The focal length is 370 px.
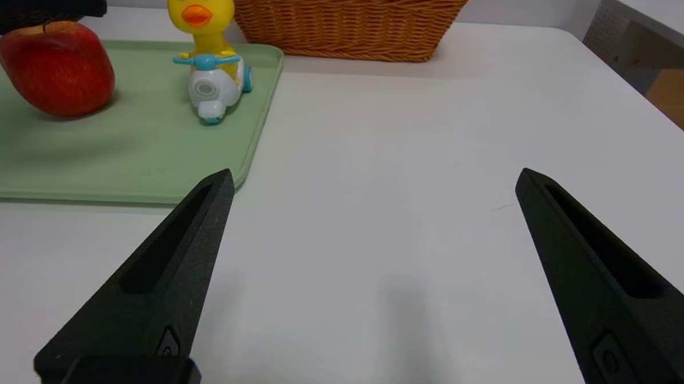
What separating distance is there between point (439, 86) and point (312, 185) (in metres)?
0.213

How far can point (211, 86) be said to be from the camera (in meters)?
0.312

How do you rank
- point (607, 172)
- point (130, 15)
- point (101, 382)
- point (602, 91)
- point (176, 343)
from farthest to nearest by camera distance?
point (130, 15)
point (602, 91)
point (607, 172)
point (176, 343)
point (101, 382)

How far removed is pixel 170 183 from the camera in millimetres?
274

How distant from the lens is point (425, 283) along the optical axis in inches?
8.62

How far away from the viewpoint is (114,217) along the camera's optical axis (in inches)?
9.85

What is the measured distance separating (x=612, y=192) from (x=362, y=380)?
0.246 m

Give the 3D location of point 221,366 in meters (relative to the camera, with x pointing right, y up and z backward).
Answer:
(-0.059, -0.086, -0.180)

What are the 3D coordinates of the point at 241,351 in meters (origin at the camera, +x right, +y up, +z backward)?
(-0.051, -0.081, -0.185)

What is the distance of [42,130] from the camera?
0.319 m

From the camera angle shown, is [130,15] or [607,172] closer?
[607,172]

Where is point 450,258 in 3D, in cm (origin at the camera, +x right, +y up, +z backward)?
(6.9, -4.2, -23.3)

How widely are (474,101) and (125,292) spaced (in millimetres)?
381

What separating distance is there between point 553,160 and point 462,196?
102 mm

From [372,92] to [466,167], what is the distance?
0.462 ft

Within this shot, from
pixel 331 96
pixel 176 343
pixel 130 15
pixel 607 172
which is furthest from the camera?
pixel 130 15

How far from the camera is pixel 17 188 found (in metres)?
0.255

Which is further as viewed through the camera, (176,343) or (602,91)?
(602,91)

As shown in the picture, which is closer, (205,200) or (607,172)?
(205,200)

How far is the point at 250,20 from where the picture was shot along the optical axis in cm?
42.1

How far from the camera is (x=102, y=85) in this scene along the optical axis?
1.089 ft

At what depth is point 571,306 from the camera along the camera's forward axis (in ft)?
0.287

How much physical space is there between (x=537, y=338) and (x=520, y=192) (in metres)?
0.119
